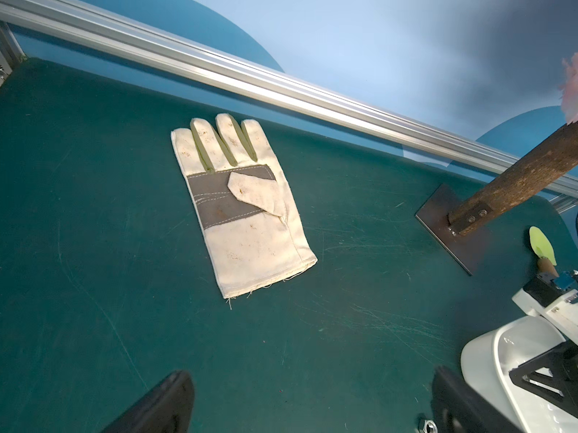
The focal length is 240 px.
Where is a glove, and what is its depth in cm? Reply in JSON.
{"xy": [259, 250], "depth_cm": 30.3}
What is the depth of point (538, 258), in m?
0.501
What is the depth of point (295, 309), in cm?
29.1
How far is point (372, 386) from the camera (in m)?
0.285
